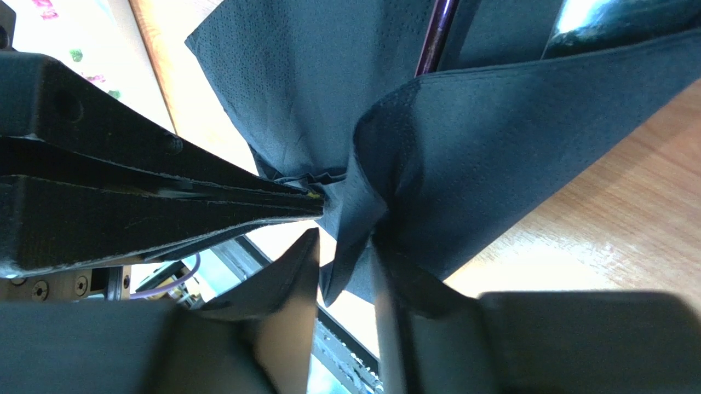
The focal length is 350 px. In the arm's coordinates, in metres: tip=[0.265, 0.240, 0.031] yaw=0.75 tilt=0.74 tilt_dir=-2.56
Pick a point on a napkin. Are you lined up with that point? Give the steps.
Napkin: at (494, 131)
Where the gripper would land if it went straight down: (371, 212)
Gap right in the picture ≈ 0.044 m
Gap up in the picture ≈ 0.068 m
Picture right, in the arm's axes = (cos(yaw), sin(yaw)) = (cos(0.75), sin(0.75)) = (0.732, 0.682)
Picture up, in the arm's axes = (-sin(yaw), cos(yaw)) = (-0.682, 0.732)
Move = gap right * picture right + gap up * picture up = 0.044 * (0.732, 0.682) + 0.068 * (-0.682, 0.732) = (-0.014, 0.080) m
Goal = tip + move = (0.265, 0.240) + (-0.014, 0.080) = (0.251, 0.320) m
Length of the move = sqrt((-0.014)^2 + 0.080^2) = 0.081 m
Lined up (within 0.02 m)? 0.081 >= 0.02, so no
